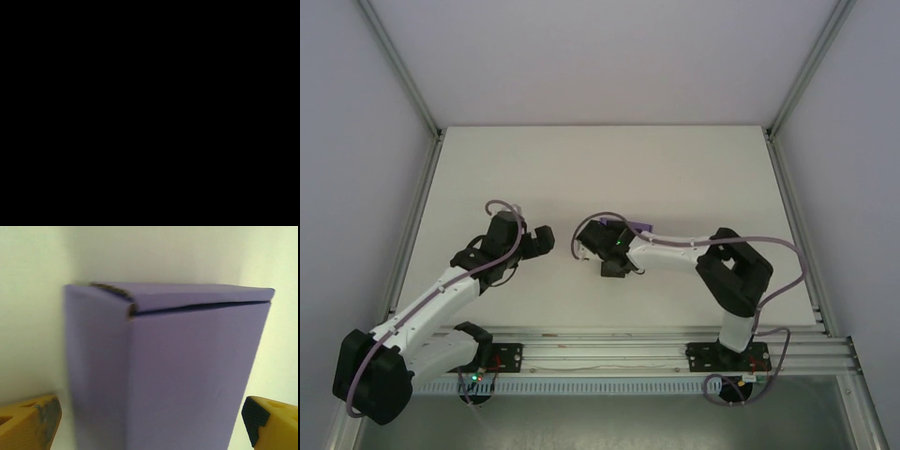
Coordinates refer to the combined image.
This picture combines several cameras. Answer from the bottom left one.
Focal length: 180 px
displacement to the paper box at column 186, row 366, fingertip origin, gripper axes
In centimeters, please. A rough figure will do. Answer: 2 to the right / 2 up / 0 forward
